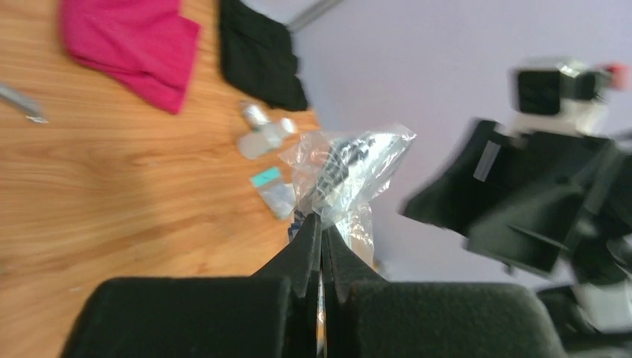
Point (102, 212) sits 34 cm from the camera.
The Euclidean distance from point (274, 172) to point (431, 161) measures 42 cm.
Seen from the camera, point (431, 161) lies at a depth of 82 cm.
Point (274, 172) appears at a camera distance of 62 cm.
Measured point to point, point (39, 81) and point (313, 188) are 37 cm apart.
